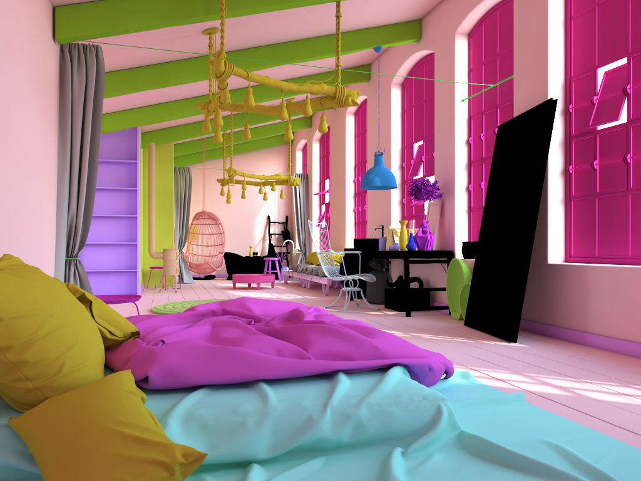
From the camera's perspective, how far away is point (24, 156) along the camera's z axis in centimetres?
383

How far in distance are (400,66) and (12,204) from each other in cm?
658

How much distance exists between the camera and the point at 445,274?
7.29 m

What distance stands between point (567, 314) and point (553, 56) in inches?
97.2

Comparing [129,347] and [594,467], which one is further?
[129,347]

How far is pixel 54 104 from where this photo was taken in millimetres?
4866

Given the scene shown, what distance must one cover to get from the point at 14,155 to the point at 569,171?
470cm

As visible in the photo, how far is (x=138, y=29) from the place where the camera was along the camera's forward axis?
16.5 feet

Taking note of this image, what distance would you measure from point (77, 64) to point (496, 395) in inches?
181

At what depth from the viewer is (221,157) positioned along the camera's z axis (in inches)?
599

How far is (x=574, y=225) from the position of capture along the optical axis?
5.31 m

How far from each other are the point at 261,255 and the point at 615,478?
45.8ft

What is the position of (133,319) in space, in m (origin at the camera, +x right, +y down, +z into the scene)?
(-1.21, 0.47, 3.60)

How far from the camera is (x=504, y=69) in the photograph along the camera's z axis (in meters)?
6.40

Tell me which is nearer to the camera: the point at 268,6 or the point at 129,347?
the point at 129,347

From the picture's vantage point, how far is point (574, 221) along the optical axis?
5.31m

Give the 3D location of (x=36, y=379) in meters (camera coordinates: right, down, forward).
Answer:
(-1.08, 0.50, 2.11)

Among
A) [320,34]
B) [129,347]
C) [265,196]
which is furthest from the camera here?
[265,196]

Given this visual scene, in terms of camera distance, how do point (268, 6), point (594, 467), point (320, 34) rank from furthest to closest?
1. point (320, 34)
2. point (268, 6)
3. point (594, 467)

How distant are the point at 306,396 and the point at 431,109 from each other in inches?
258

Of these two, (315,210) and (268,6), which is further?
(315,210)

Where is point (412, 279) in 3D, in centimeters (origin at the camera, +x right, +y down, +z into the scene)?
(128, 45, 772)

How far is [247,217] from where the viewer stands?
15572mm
